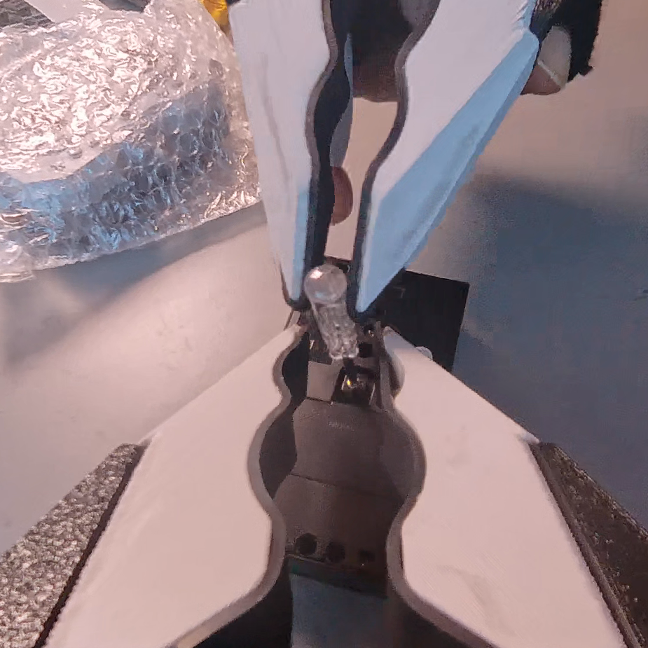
What depth does the camera see the spot at pixel <463, 75> at? Tell me briefly. Answer: Its depth is about 0.116 metres.
How far into the scene is the spot at pixel <278, 94>, counting from the camera? Tell me briefly. Answer: Roughly 0.125 metres from the viewpoint.
What's the depth to the spot at pixel <619, 162>? Tell me briefly. Answer: About 0.262 metres from the camera.
What is the depth value of the spot at pixel <597, 432>? Tell me briefly. Answer: It's 0.184 metres away.
Range to the spot at pixel <551, 52>? Tell me briefly. Answer: I'd say 0.134 metres.
